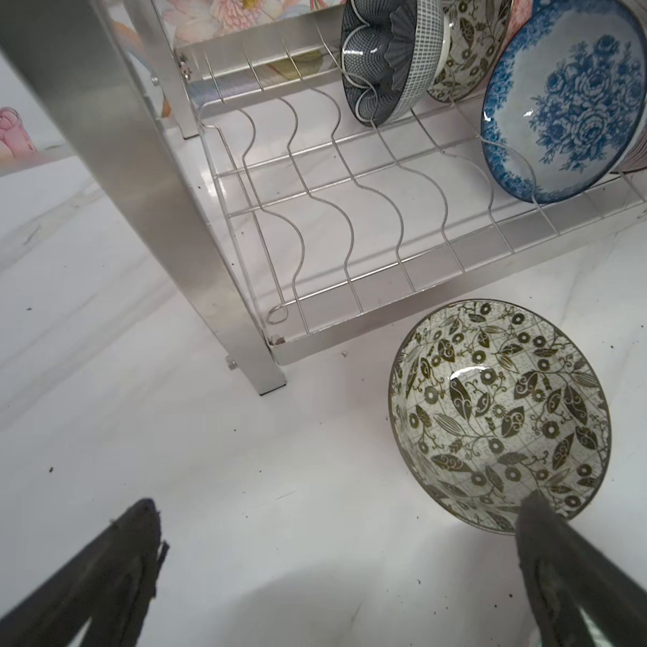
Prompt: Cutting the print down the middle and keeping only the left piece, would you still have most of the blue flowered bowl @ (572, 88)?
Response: No.

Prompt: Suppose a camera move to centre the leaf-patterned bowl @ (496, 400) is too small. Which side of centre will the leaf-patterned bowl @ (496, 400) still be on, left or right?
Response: Right.

